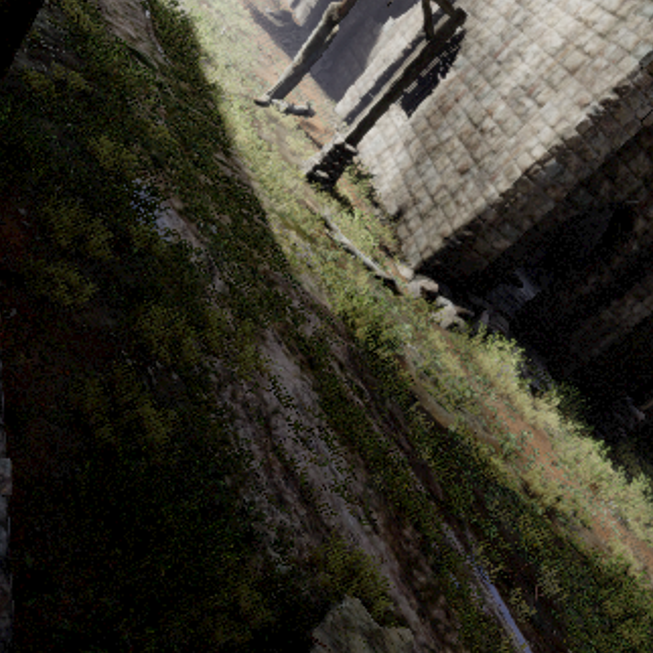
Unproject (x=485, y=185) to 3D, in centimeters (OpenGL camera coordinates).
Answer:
(364, 320, -1456)

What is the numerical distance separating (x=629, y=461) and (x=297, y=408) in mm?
12439

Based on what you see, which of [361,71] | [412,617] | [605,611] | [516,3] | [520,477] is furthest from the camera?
[361,71]

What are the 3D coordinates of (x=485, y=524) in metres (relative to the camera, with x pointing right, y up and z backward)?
(2.23, -2.74, -8.97)

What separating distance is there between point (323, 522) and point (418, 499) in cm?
193

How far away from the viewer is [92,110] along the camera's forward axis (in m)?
10.1

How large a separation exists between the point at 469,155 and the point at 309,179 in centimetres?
432

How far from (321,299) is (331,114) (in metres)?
13.3

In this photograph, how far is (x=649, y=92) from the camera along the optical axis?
42.4ft

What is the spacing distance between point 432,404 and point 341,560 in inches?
194

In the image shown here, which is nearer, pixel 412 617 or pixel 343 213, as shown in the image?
pixel 412 617

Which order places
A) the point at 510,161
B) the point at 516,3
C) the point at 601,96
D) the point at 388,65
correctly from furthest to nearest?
the point at 388,65
the point at 516,3
the point at 510,161
the point at 601,96

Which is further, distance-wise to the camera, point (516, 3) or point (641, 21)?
point (516, 3)

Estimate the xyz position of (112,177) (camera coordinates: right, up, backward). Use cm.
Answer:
(-292, 206, -903)

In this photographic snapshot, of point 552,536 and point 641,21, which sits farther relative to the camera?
point 641,21

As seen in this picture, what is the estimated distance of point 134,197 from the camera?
354 inches

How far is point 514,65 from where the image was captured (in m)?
16.3

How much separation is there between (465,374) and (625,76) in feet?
22.1

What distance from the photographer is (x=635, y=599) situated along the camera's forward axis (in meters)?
9.89

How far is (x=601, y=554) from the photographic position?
10.8m

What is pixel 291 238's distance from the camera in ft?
37.1

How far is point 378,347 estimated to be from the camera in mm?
10970

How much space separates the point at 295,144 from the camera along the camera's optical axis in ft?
50.6
